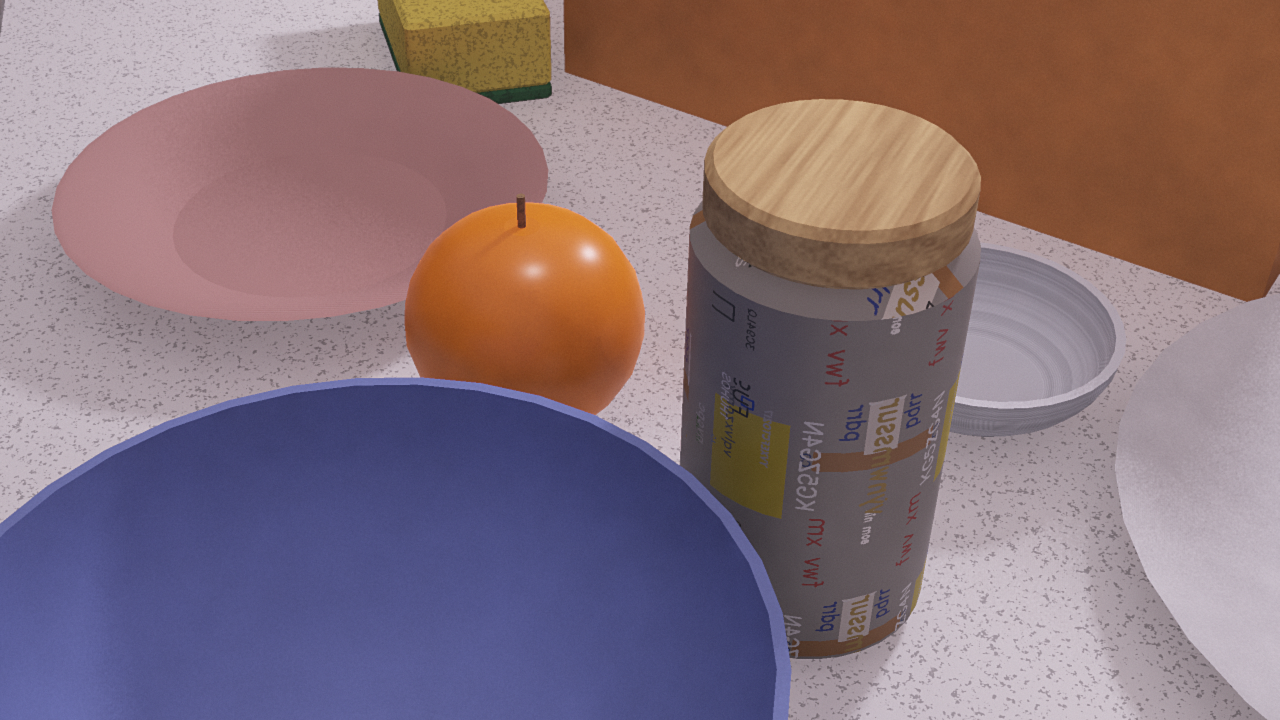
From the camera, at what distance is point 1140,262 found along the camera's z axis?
551 millimetres

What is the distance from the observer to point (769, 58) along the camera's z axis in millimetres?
599

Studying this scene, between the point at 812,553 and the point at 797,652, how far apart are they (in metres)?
0.035

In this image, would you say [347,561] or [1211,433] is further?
[1211,433]

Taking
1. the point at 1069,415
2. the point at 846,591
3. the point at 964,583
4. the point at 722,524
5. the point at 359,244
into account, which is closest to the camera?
the point at 722,524

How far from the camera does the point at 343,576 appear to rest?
1.294 feet

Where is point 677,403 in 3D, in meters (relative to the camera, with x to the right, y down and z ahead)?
(0.012, 0.014, 0.486)

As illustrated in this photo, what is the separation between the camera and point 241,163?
1.936 feet

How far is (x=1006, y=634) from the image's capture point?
1.347 feet

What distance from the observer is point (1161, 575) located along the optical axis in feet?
1.333

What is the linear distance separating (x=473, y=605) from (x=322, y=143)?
26.8 centimetres

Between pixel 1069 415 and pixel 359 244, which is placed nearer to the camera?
pixel 1069 415

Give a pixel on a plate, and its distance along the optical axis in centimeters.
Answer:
(289, 191), 57.6 centimeters

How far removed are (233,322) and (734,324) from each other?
0.772 feet

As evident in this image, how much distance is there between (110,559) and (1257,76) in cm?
37.5

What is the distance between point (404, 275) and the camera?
528 mm

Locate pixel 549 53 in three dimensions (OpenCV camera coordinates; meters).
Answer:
(-0.037, -0.126, 0.633)

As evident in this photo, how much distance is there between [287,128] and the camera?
0.603 metres
